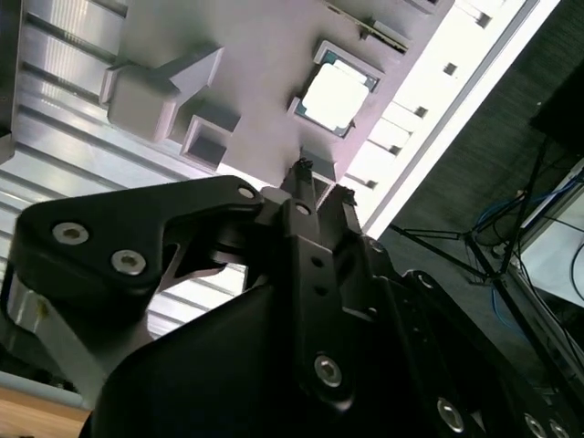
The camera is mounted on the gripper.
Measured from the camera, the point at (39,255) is 63 millimetres away.
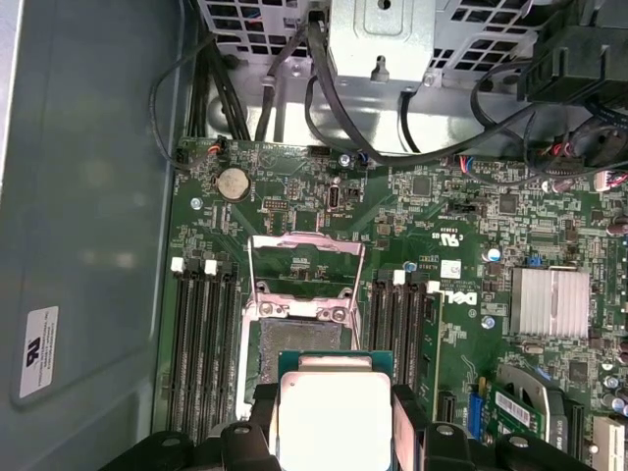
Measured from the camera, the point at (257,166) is 256 millimetres away.
